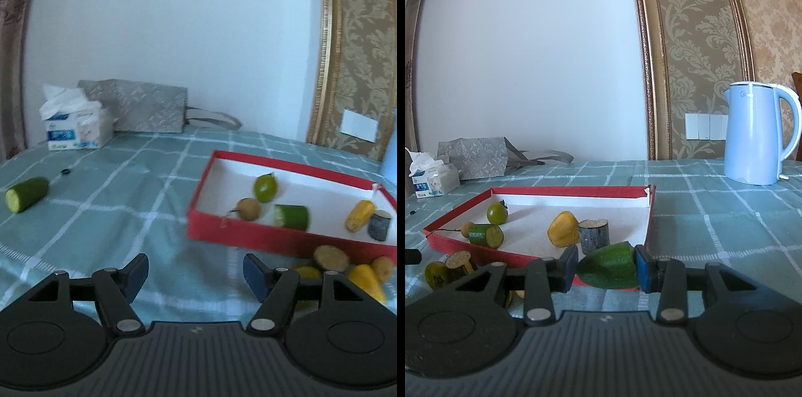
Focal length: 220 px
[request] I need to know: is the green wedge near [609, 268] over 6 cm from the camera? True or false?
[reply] true
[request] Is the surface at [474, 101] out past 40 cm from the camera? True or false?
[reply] true
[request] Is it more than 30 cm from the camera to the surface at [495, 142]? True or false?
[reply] true
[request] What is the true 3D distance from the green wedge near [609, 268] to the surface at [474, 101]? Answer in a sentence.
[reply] The distance is about 107.1 cm.
